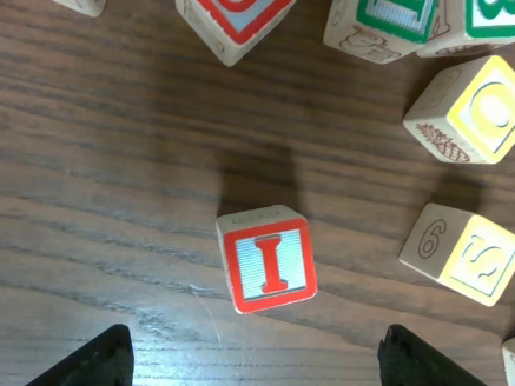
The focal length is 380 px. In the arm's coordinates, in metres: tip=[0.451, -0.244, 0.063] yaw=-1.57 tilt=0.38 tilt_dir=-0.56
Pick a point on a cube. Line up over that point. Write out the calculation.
Cube: pixel (460, 248)
Spot straight below the gripper: (228, 296)
Gap right in the image ≈ 0.088 m
Gap up in the image ≈ 0.014 m
Image right, in the arm's axes = (cos(yaw), sin(yaw)) = (cos(-1.57), sin(-1.57)) = (0.001, -1.000)
Image up, in the arm's axes = (-sin(yaw), cos(yaw)) = (1.000, 0.001)
Move = gap right × image right + gap up × image up = 0.088 × (0.001, -1.000) + 0.014 × (1.000, 0.001) = (0.014, -0.088) m
New position = tip + move = (0.451, -0.244) + (0.014, -0.088) = (0.465, -0.332) m
Distance to move = √(0.014² + (-0.088)²) = 0.089 m
Lined up to begin with (within 0.02 m)? 0.089 ≥ 0.02, so no
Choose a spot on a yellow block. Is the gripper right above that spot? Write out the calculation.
Yellow block: pixel (489, 248)
Spot straight below the gripper: (228, 296)
Gap right in the image ≈ 0.100 m
Gap up in the image ≈ 0.013 m
Image right, in the arm's axes = (cos(yaw), sin(yaw)) = (cos(-1.57), sin(-1.57)) = (0.001, -1.000)
Image up, in the arm's axes = (-sin(yaw), cos(yaw)) = (1.000, 0.001)
Move = gap right × image right + gap up × image up = 0.100 × (0.001, -1.000) + 0.013 × (1.000, 0.001) = (0.013, -0.100) m
New position = tip + move = (0.451, -0.244) + (0.013, -0.100) = (0.464, -0.344) m
Distance to move = √(0.013² + (-0.100)²) = 0.101 m
Lined up (within 0.02 m)? 0.101 ≥ 0.02, so no
